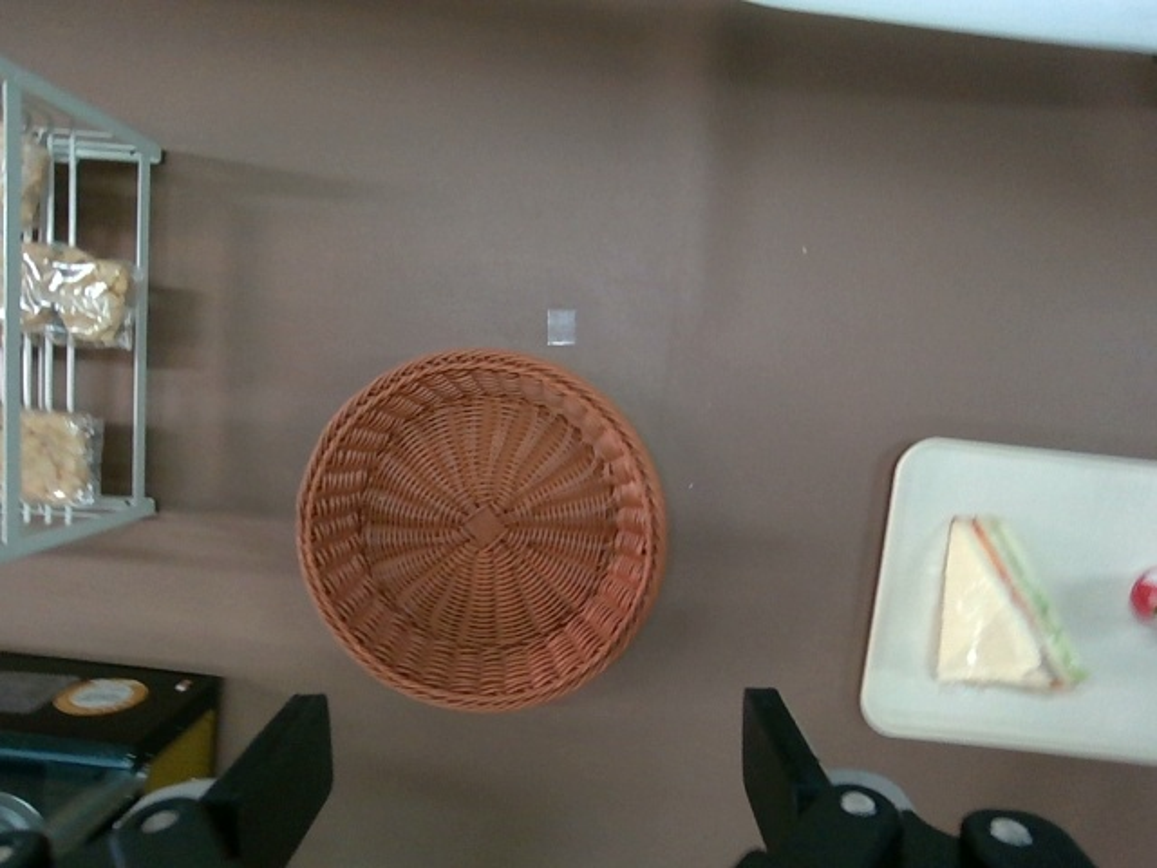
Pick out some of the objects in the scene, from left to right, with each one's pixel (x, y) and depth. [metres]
- plastic-wrapped bread: [37, 161], 0.532 m
- plastic-wrapped bread: [60, 451], 0.510 m
- light blue metal rack: [75, 131], 0.543 m
- black box: [82, 742], 0.500 m
- plastic-wrapped bread: [87, 297], 0.503 m
- round brown wicker basket: [485, 530], 0.602 m
- white rectangular tray: [1087, 525], 0.611 m

